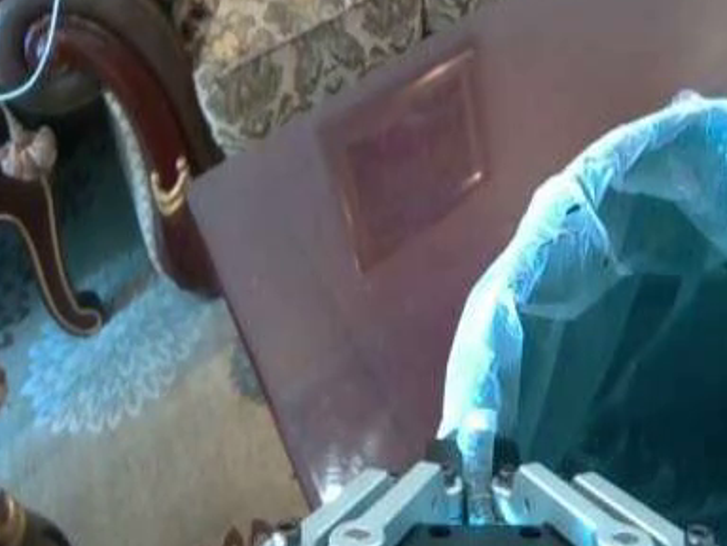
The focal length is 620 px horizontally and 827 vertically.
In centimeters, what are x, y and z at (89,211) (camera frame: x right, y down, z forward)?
(-78.2, -13.6, 188.6)

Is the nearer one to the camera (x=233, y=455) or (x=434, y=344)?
(x=434, y=344)

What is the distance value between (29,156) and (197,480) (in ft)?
1.926

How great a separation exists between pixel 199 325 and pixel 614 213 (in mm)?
1434

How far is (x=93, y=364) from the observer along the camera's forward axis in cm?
158.2

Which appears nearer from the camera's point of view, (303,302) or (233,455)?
(303,302)

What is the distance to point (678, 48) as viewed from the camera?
2.907 ft

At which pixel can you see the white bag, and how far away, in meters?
(659,228), 0.228 meters

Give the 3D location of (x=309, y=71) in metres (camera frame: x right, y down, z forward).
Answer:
(-0.116, -0.341, 1.397)

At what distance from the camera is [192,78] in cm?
137.1

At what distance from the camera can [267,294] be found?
808 millimetres

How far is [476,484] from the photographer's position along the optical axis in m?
0.176

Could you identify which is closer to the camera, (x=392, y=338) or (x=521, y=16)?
(x=392, y=338)

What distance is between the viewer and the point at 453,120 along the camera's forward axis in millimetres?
923

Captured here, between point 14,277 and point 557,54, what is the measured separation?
5.130ft

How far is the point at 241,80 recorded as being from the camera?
1.355m

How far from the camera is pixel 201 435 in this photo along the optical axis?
1.387 meters

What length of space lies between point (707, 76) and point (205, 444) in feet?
3.612
